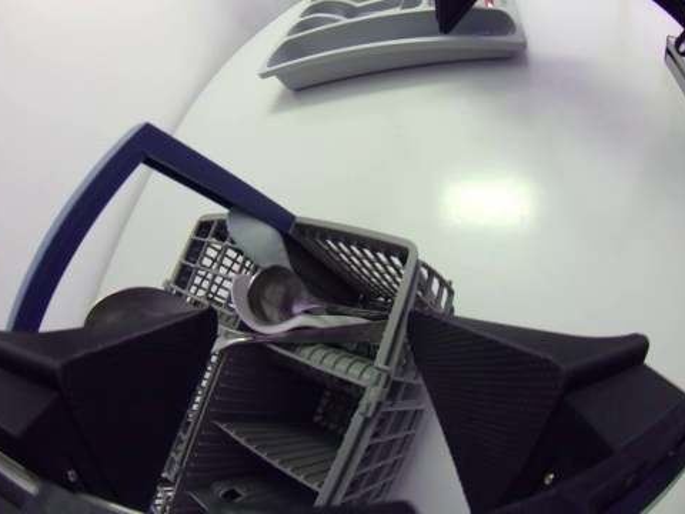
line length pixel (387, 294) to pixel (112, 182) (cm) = 17
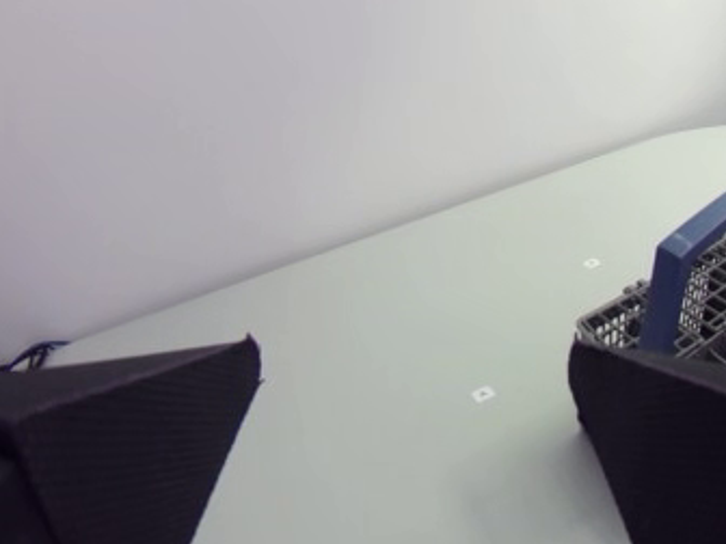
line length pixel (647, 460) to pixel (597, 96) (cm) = 86
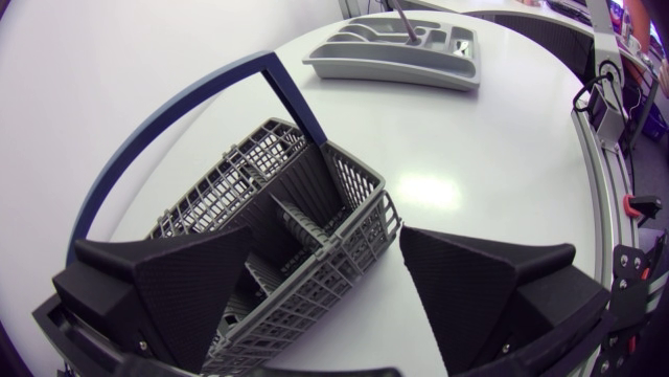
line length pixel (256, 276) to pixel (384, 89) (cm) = 38
